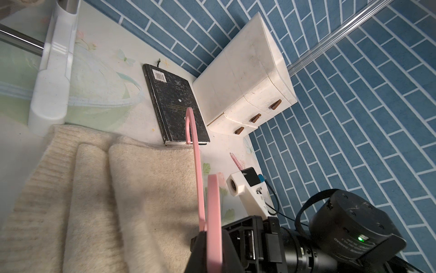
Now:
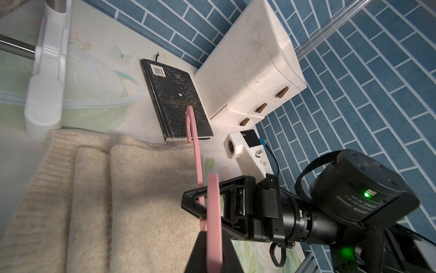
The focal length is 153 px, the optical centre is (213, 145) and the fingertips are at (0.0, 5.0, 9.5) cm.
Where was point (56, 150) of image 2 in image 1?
[58, 145]
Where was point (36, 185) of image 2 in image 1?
[36, 179]
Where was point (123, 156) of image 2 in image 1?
[122, 154]
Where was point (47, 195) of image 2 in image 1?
[46, 190]
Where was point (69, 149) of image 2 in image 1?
[70, 145]
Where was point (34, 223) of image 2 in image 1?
[32, 217]
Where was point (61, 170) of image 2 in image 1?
[61, 166]
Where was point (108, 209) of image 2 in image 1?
[108, 206]
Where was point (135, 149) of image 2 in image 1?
[133, 148]
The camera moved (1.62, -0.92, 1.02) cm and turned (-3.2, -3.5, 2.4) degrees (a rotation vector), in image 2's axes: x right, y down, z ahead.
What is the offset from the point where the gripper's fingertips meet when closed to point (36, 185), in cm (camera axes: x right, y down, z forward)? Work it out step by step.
Match in image 1: (36, 179)
Lens distortion: small
Corrected for the turn = (36, 179) rotated by (3.2, 3.5, -2.4) degrees = (59, 175)
Disparity in x = 59 - 36 = 23 px
Pixels from centre = 59 - 213 = -154 px
Depth = (focal length × move right - pixels from centre × move ahead) / disparity = (153 × 1.62 - (-154) × 1.02) / 23 = (247.86 - (-157.08)) / 23 = 404.94 / 23 = 17.6 cm
Right of the camera ≈ -20.4 cm
Down from the camera ≈ 4.2 cm
From the fingertips = (right, down, depth) - fingertips = (-20.4, 4.2, 17.6) - (0.0, 5.0, 9.5) = (-20.4, -0.8, 8.1) cm
If I closed now, would that point be between the fingertips? no
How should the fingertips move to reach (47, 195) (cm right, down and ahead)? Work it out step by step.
Match in image 1: (46, 190)
Lens distortion: small
Corrected for the turn = (46, 190) rotated by (3.2, 3.5, -2.4) degrees = (69, 185)
Disparity in x = 69 - 47 = 22 px
Pixels from centre = 69 - 213 = -144 px
Depth = (focal length × move right - pixels from centre × move ahead) / disparity = (153 × 1.62 - (-144) × 1.02) / 22 = (247.86 - (-146.88)) / 22 = 394.74 / 22 = 17.9 cm
Right of the camera ≈ -19.5 cm
Down from the camera ≈ 5.4 cm
From the fingertips = (right, down, depth) - fingertips = (-19.5, 5.4, 17.9) - (0.0, 5.0, 9.5) = (-19.5, 0.4, 8.4) cm
If I closed now, would that point be between the fingertips? no
